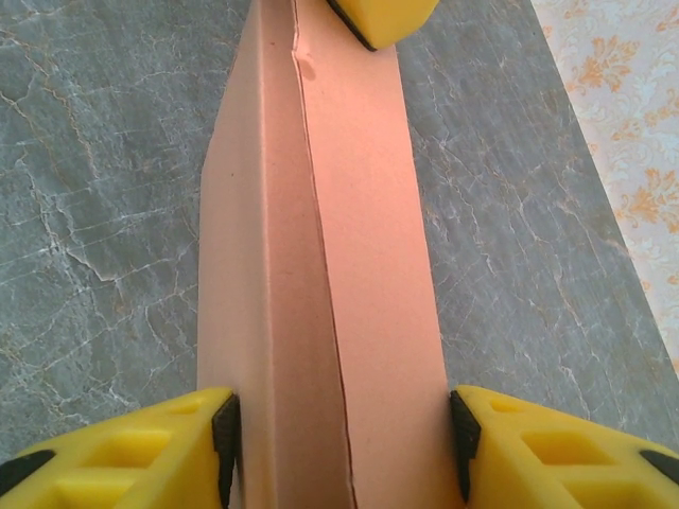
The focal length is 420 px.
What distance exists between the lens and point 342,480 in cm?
6.8

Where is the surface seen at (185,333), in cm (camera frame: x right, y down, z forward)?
(-6.2, 3.2, 16.2)

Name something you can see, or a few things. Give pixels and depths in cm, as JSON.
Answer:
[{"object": "paper box", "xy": [360, 266], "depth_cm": 8.4}]

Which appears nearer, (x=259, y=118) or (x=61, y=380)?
(x=259, y=118)

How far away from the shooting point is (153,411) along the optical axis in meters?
0.077

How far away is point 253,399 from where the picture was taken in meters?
0.078

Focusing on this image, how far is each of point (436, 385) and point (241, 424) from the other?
0.041 meters

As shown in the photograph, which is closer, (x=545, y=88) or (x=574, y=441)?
(x=574, y=441)

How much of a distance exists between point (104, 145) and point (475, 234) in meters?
0.214

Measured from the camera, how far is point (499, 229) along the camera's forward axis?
287 millimetres

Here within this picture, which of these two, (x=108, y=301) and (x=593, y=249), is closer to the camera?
(x=108, y=301)

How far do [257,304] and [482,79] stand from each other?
329mm

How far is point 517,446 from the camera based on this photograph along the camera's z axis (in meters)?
0.065

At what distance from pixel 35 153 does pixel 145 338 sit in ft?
0.266

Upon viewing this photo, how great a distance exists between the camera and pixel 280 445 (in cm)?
6.7

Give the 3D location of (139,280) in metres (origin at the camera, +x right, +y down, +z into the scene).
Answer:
(-0.079, 0.011, 0.159)

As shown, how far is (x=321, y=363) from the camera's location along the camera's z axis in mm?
74

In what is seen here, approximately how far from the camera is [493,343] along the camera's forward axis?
24.9 cm
